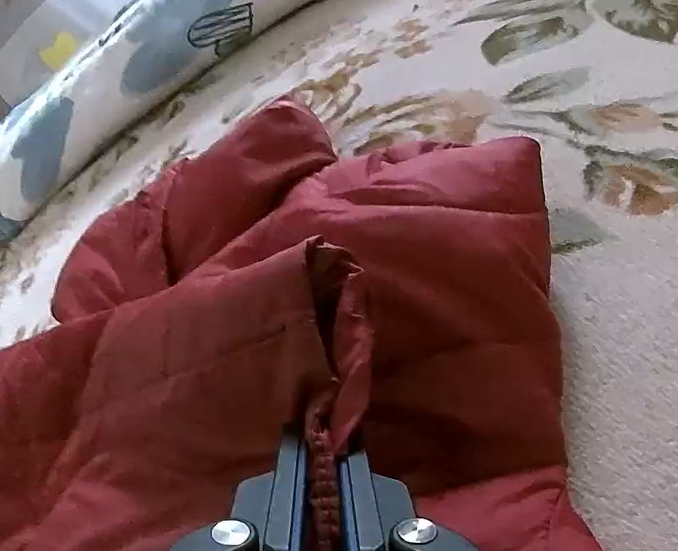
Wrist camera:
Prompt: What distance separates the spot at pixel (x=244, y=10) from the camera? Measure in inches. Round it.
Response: 23 inches

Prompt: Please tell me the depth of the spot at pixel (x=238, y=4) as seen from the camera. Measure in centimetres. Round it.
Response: 57 centimetres

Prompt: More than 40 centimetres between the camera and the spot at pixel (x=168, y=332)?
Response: no

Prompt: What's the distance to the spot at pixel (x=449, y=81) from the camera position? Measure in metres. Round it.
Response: 0.32 metres

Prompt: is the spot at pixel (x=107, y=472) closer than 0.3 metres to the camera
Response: yes

